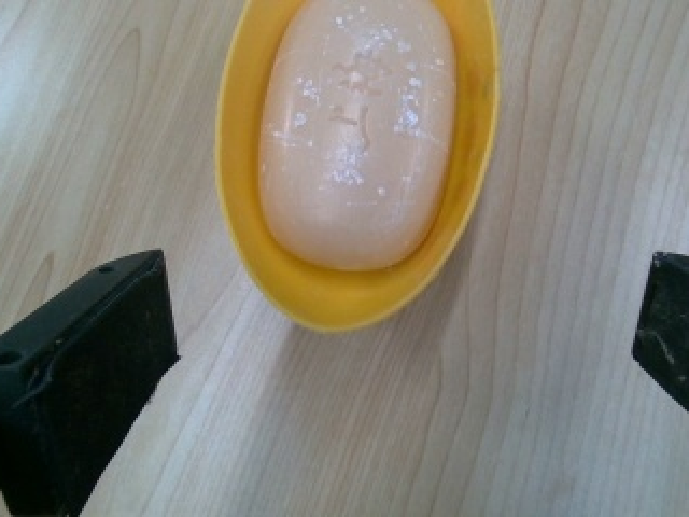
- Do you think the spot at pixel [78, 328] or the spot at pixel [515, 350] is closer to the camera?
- The spot at pixel [78, 328].
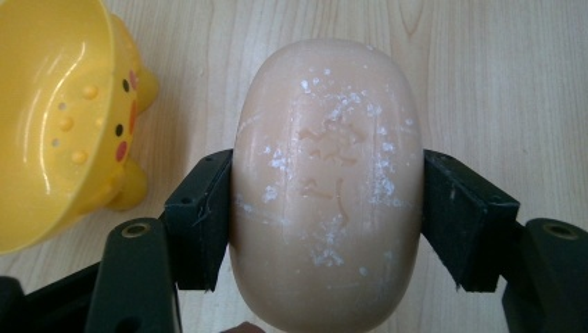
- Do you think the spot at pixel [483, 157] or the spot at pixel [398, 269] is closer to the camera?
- The spot at pixel [398, 269].
